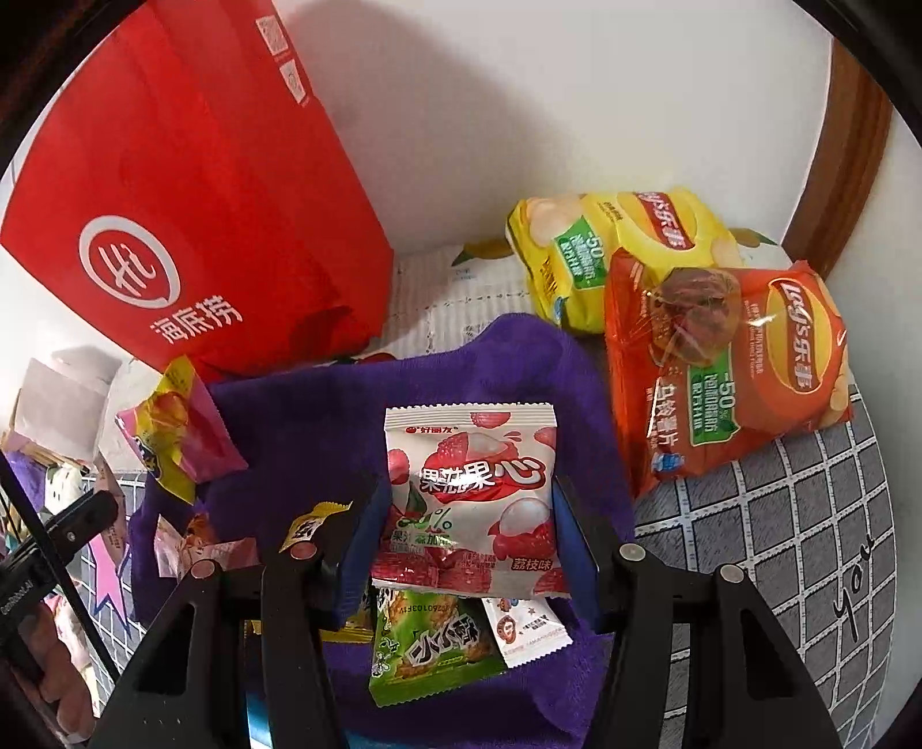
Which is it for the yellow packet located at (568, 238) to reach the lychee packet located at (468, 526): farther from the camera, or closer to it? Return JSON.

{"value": "closer"}

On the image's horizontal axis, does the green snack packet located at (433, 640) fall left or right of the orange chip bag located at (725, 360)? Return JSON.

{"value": "left"}

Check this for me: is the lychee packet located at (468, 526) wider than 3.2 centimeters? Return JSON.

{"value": true}

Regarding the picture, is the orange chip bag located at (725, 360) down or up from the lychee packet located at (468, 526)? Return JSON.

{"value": "up"}

